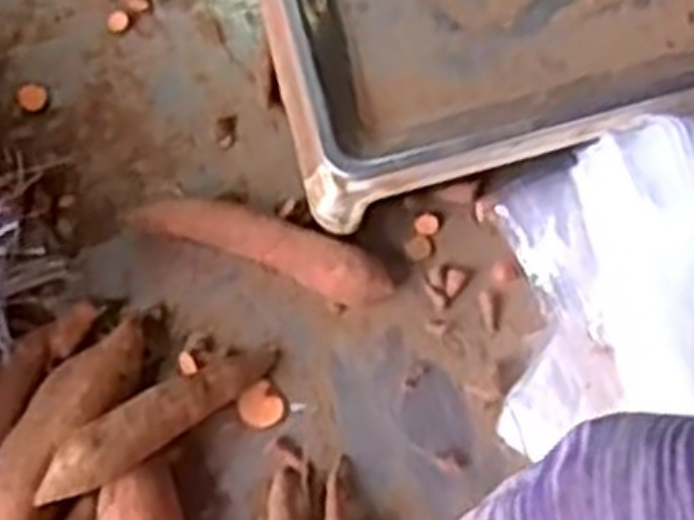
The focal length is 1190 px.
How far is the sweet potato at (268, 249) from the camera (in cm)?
64.6
